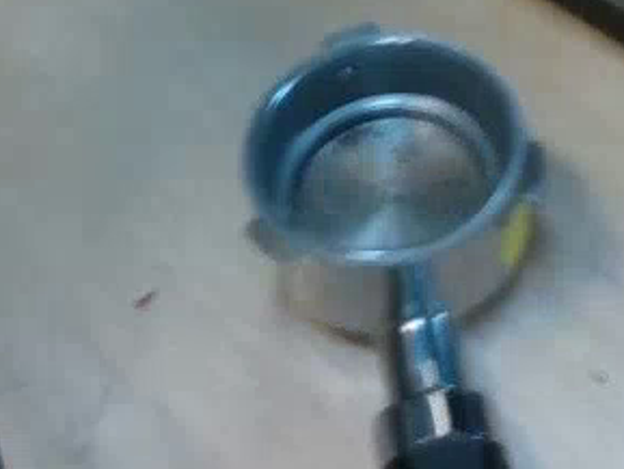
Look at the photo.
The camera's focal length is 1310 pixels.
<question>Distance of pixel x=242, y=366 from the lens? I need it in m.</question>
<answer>0.293 metres</answer>
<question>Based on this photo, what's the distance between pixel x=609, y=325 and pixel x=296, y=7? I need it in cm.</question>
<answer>11.6 centimetres</answer>
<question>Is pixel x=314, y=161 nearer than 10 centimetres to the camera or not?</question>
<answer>no</answer>
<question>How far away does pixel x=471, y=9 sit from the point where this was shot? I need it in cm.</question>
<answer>33.4 centimetres</answer>
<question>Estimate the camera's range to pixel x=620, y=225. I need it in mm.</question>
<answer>300 millimetres</answer>
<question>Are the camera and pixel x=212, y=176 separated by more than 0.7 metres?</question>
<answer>no</answer>
